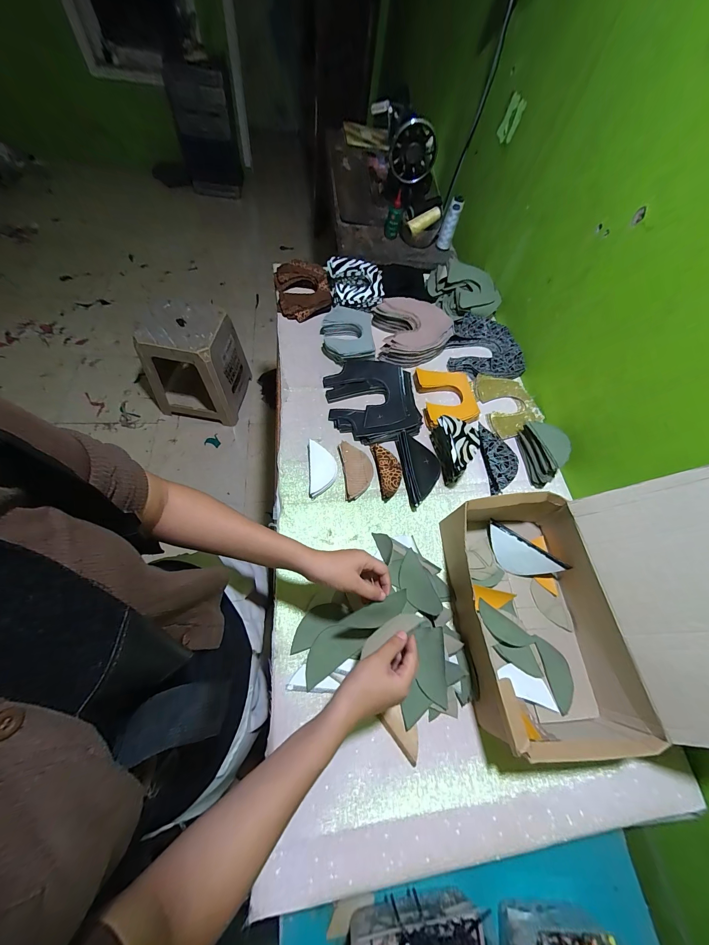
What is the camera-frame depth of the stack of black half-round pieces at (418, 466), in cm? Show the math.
Edges: (402, 432), (419, 505)
Physical size parallel to the image plane ≈ 15.0 cm
Apparent size = √((419 - 402)² + (505 - 432)²) = 75 px
Focal length ≈ 310 px
Depth = focal length · physical size / apparent size = 310 · 15.0 / 75 = 62.0 cm
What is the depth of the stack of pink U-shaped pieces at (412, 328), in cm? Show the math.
Edges: (373, 324), (453, 324)
Physical size parallel to the image plane ≈ 20.1 cm
Apparent size = 453 - 373 = 80 px
Depth = focal length · physical size / apparent size = 310 · 20.1 / 80 = 77.9 cm
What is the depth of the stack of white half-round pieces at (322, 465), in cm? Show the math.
Edges: (312, 439), (313, 498)
Physical size parallel to the image plane ≈ 11.6 cm
Apparent size = √((313 - 312)² + (498 - 439)²) = 59 px
Depth = focal length · physical size / apparent size = 310 · 11.6 / 59 = 60.9 cm
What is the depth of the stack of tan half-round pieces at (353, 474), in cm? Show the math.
Edges: (345, 440), (354, 500)
Physical size parallel to the image plane ≈ 11.9 cm
Apparent size = √((354 - 345)² + (500 - 440)²) = 61 px
Depth = focal length · physical size / apparent size = 310 · 11.9 / 61 = 60.5 cm
